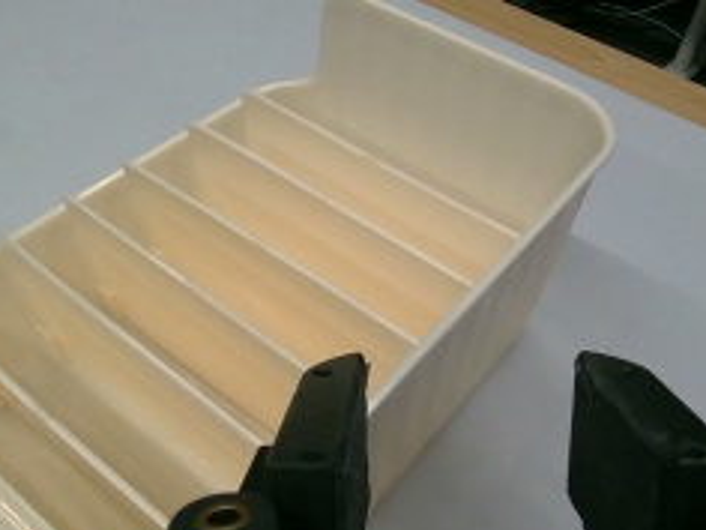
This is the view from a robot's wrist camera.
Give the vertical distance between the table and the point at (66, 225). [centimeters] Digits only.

5

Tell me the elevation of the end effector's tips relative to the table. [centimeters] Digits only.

11

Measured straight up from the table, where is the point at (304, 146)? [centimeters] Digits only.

5

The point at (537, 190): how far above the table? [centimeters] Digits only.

6

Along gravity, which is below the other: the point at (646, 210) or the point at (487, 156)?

point at (646, 210)

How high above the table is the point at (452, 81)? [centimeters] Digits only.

8

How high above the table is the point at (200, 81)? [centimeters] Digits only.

0

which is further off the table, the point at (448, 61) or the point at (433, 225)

point at (448, 61)

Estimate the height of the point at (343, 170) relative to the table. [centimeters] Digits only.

5

